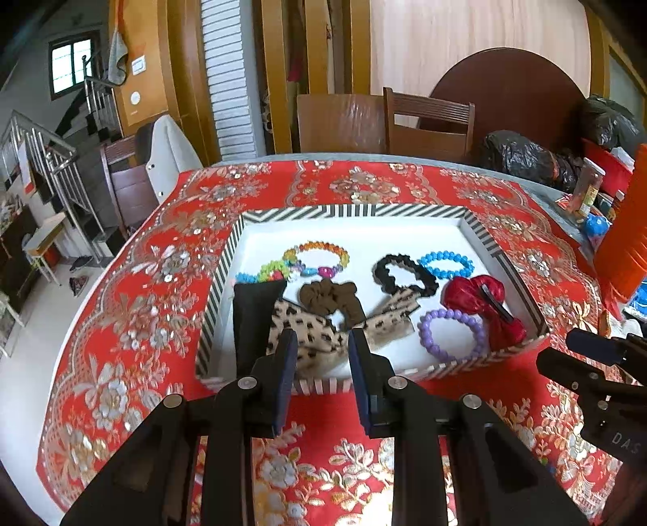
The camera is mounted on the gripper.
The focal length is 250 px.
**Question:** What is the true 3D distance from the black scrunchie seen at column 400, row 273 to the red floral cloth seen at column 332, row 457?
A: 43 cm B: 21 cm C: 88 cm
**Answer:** B

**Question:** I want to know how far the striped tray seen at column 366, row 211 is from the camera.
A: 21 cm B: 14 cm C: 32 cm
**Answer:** C

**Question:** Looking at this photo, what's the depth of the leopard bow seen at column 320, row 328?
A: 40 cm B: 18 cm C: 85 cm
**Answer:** B

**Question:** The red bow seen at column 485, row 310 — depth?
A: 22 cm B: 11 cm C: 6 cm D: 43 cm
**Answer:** A

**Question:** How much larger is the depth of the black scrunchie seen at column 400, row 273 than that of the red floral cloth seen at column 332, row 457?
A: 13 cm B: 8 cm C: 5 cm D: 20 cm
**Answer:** A

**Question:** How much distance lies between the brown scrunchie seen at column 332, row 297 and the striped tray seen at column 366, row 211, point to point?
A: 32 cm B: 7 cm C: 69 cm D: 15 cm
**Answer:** D

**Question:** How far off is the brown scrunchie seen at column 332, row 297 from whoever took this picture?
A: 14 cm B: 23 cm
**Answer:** B

